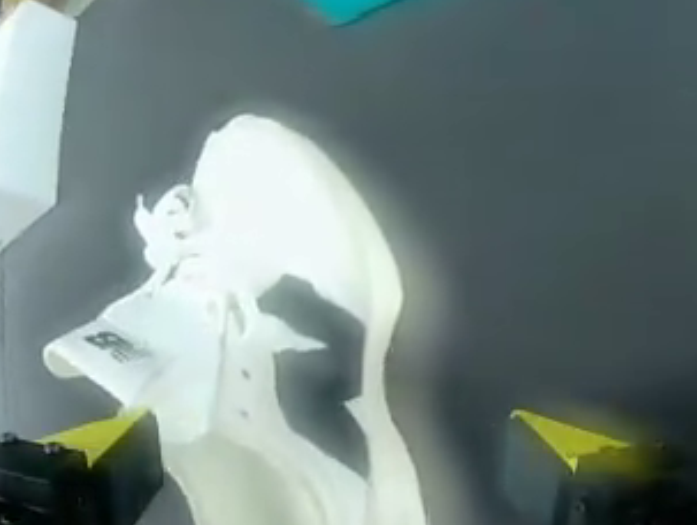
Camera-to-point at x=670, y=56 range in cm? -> 20 centimetres.
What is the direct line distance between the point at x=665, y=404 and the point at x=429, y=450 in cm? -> About 12 centimetres.
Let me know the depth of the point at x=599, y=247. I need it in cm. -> Roughly 21 centimetres from the viewpoint.
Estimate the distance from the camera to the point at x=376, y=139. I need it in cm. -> 28 centimetres or so.
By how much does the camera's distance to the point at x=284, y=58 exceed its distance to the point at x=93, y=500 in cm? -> I'd say 26 centimetres.
